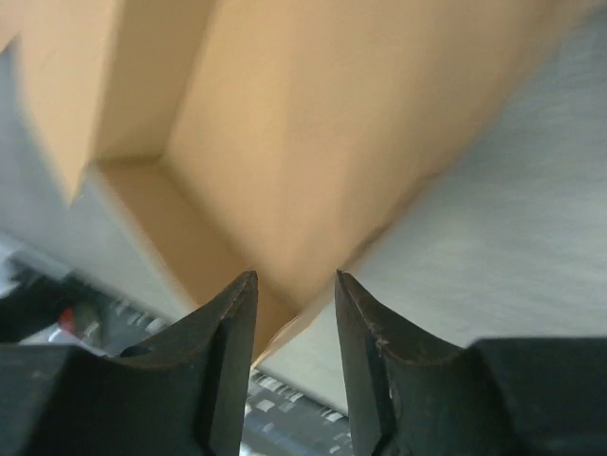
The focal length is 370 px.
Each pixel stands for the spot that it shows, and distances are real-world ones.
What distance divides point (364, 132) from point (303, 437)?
0.881 feet

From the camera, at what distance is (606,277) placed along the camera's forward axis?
0.589ft

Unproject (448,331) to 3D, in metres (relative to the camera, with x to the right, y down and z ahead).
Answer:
(0.093, 0.061, 0.229)

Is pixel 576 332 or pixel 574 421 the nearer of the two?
pixel 574 421

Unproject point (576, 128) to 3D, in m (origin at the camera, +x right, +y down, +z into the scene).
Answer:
(0.126, -0.047, 0.167)

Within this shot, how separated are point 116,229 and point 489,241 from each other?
0.333m

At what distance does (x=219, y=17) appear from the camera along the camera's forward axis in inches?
9.33

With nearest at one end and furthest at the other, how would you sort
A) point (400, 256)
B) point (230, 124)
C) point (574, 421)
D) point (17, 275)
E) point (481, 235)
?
point (574, 421), point (481, 235), point (400, 256), point (230, 124), point (17, 275)

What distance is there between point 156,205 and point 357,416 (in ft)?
0.753

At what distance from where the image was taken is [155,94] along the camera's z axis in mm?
258

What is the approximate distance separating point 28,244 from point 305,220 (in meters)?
0.424

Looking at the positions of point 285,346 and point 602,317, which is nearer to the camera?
point 602,317

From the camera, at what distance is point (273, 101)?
238 mm

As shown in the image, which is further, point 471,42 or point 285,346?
point 285,346

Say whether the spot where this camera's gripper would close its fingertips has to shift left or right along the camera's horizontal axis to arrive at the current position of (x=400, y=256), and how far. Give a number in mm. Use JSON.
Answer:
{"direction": "right", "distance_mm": 65}

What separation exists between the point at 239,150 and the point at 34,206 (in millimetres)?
327

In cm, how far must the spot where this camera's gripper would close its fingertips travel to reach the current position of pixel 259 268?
14.2

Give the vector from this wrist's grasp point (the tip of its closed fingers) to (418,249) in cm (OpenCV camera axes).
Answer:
(7.4, -0.8, 7.3)

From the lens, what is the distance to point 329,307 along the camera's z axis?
0.270 m

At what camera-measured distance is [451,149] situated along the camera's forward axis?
195 millimetres

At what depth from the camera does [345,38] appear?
0.667ft

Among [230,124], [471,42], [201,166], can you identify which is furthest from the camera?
[201,166]

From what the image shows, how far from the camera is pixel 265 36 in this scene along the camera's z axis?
0.226m

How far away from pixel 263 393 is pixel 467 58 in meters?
0.303

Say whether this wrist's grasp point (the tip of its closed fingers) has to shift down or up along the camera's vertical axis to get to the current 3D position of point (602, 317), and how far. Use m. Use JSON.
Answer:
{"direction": "down", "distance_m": 0.025}

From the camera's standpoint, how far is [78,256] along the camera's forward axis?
428mm

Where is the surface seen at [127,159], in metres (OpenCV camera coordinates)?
(-0.131, -0.056, 0.284)
